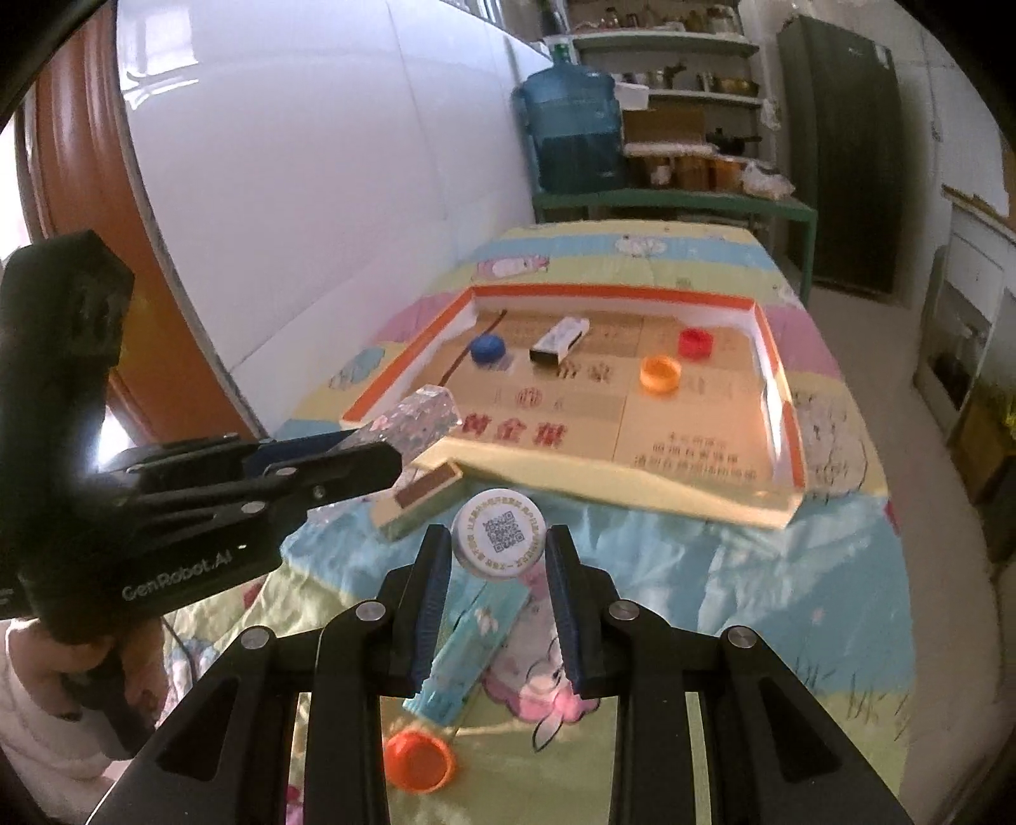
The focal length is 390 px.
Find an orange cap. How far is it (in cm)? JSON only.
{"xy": [418, 760], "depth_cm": 12.4}
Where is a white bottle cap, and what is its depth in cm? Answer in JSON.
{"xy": [499, 531], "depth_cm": 11.7}
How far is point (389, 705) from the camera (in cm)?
14.7
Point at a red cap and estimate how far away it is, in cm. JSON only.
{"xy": [693, 342], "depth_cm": 28.2}
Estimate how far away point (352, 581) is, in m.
0.20
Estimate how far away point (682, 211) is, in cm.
146.1
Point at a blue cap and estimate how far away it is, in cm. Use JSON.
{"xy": [488, 348], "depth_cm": 32.0}
